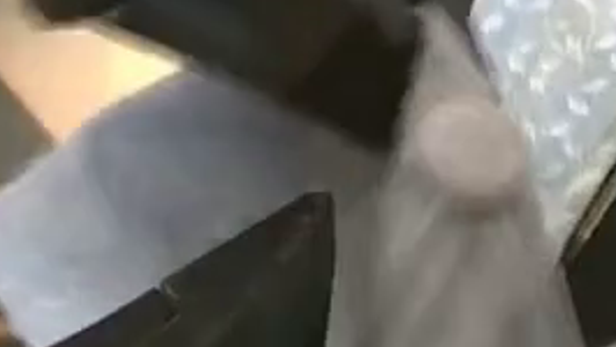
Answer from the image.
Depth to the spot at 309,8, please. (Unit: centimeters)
Its depth is about 13.0 centimeters.
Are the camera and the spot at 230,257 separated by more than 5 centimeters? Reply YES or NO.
YES
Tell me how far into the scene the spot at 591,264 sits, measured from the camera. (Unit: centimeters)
Close to 224.0 centimeters.
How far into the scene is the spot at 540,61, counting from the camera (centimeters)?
The depth is 239.4 centimeters.
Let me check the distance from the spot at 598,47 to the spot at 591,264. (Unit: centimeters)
68.6 centimeters or so.
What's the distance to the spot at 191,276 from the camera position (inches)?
It's roughly 3.2 inches from the lens.
